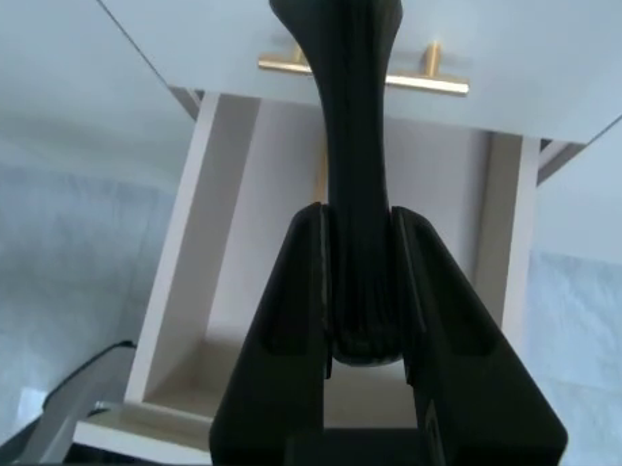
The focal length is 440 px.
The spot at <438, 45> is at a depth of 320 mm.
The Euclidean distance from the spot at <438, 45> to the spot at <217, 355> measures 440 mm.
In the comparison between the spot at <122, 235> and the spot at <217, 355>, the closer to the camera is the spot at <217, 355>.
The camera is separated from the spot at <106, 138> by 665 mm.
Relative to the camera, the spot at <558, 30> sits at a depth of 283 mm.
The straight-line distance between the spot at <106, 138> and the spot at <558, 30> is 599 mm.
Depth comparison of the spot at <209, 347> and the spot at <33, 272>: the farther is the spot at <33, 272>.
